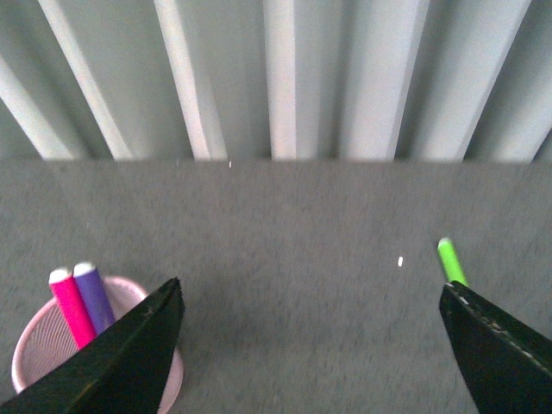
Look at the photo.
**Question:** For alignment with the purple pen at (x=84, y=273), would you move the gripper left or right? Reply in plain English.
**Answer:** Looks like left.

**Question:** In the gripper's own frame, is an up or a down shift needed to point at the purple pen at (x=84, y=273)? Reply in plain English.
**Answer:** Move down.

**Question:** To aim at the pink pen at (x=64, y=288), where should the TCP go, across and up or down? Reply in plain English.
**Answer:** About 15.2 cm left and 9.1 cm down.

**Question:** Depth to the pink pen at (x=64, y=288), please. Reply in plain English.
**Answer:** 23.1 cm, roughly.

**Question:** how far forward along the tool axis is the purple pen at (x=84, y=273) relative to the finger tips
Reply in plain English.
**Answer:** About 10.9 cm.

